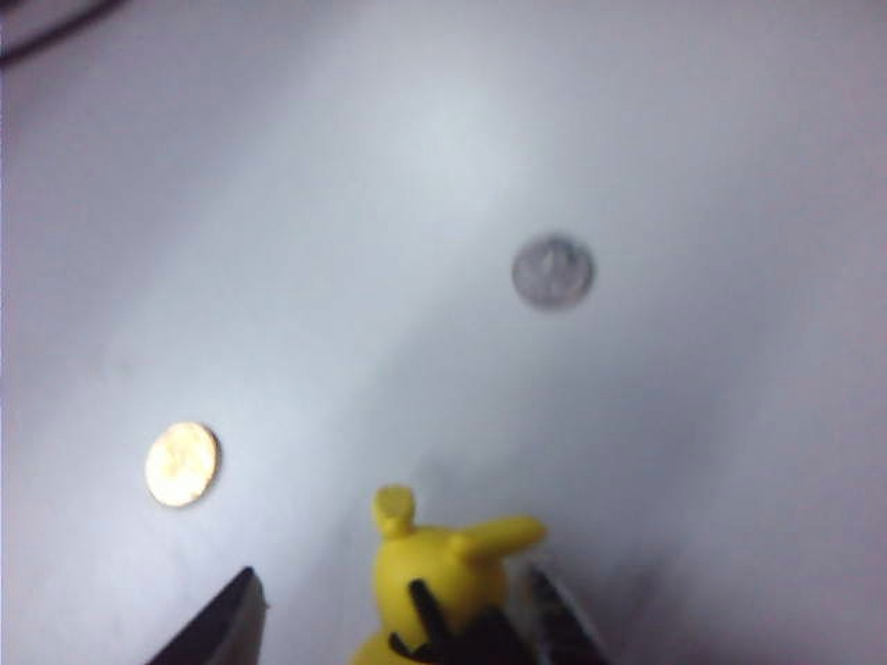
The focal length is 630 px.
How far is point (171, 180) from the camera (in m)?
0.206
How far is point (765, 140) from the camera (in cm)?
14.6
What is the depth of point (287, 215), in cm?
18.4
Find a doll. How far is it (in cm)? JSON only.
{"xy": [435, 574], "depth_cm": 10.4}
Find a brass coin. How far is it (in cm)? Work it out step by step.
Pixel: (182, 464)
Edges: (182, 421), (182, 507)
Size in pixels = 507 − 421 = 86 px
Physical size ≈ 2.2 cm
Depth = focal length × physical size / size in pixels = 630 × 2.2 / 86 = 16.1 cm
